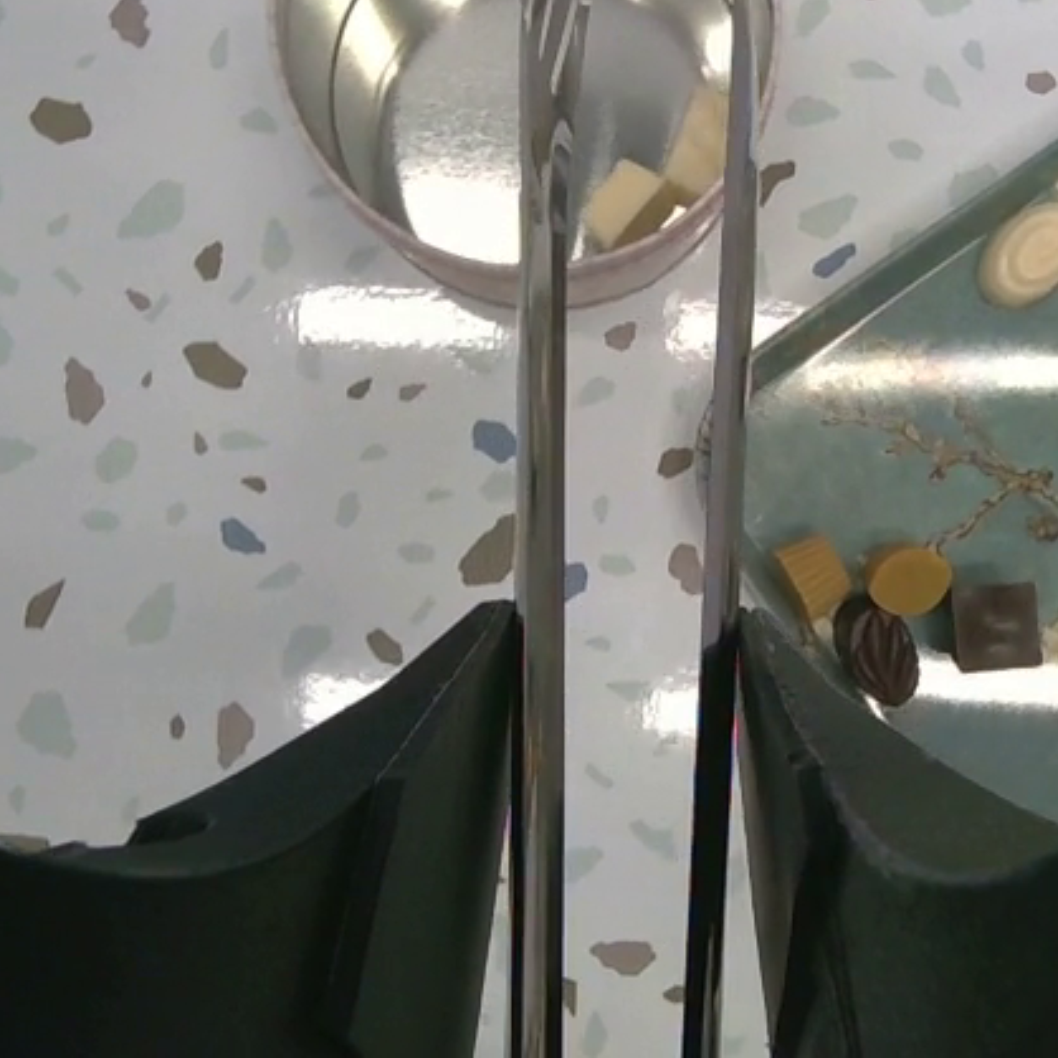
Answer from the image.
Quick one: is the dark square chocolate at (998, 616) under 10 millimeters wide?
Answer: No.
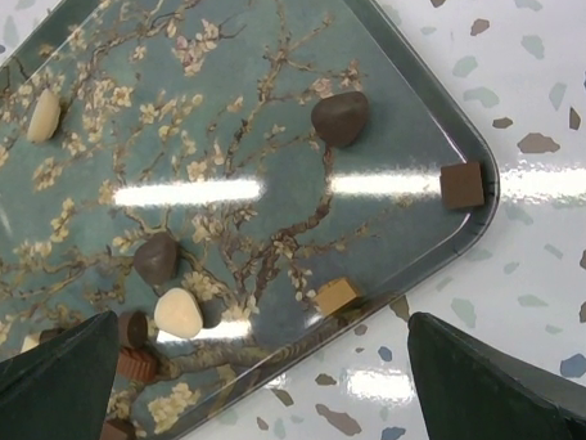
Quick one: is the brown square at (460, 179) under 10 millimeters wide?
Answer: No.
